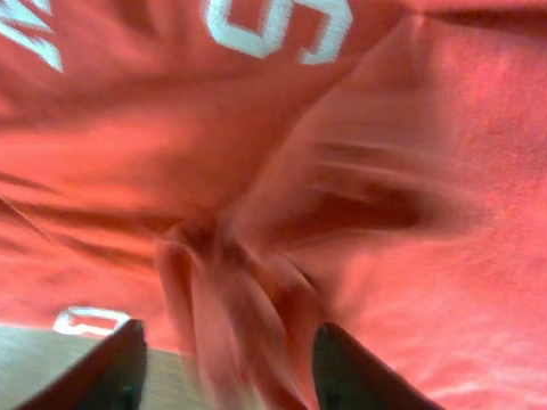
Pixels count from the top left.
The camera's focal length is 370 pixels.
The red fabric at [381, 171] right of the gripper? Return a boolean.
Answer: True
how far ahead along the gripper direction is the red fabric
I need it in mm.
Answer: About 72 mm
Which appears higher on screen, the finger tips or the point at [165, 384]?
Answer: The finger tips
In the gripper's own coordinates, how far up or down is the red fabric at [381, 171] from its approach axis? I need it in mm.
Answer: Up: 20 mm
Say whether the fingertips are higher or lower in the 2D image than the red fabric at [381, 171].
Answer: Lower
